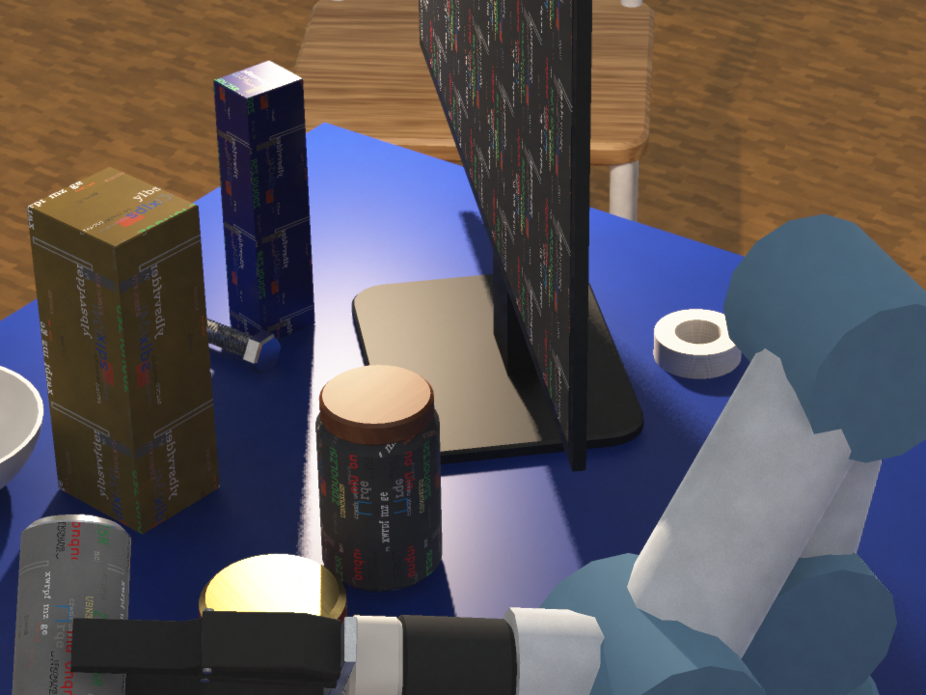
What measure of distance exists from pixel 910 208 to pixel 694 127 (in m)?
0.400

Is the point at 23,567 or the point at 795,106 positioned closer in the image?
the point at 23,567

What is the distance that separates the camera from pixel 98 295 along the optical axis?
5.096 feet

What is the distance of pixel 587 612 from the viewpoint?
50.95 inches

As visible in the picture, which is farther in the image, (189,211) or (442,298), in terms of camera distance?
(442,298)

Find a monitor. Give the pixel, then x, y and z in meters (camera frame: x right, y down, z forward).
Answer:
(537,238), at (0.043, -0.063, 1.526)

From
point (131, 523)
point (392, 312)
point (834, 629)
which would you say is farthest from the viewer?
point (392, 312)

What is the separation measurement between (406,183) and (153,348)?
1.563 ft

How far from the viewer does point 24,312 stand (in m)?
1.860

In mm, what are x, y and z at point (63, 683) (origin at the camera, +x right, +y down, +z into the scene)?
(-186, 157, 1230)

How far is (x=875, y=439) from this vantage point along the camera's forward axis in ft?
4.290

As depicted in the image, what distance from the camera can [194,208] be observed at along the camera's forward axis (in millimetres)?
1563

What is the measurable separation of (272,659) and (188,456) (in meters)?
0.429

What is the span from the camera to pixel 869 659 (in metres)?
1.383

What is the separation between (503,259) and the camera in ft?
5.450

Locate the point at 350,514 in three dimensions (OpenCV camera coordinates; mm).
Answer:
(-66, 98, 1545)

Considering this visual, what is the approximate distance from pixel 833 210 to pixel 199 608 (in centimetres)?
248.2

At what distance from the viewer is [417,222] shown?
1963 mm

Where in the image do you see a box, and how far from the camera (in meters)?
[265, 199], 1.763 meters
